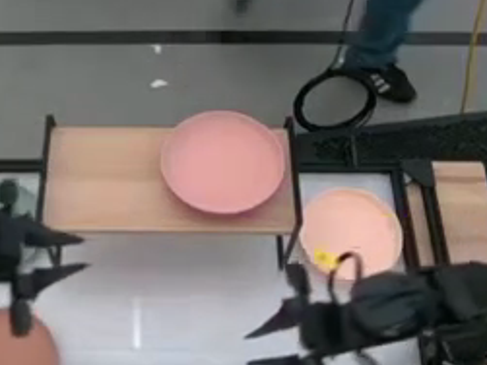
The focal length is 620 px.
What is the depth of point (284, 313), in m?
0.743
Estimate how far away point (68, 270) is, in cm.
73.3
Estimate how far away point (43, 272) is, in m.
0.715
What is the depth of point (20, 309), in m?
0.683
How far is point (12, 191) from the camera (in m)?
0.719
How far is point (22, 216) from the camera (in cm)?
73.0
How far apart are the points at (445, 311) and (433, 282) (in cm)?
3.5
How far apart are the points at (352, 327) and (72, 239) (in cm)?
34.3
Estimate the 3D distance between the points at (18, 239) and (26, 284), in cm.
6.7
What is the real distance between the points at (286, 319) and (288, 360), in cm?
4.8
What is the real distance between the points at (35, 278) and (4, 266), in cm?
4.3
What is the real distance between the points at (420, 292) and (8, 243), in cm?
42.5
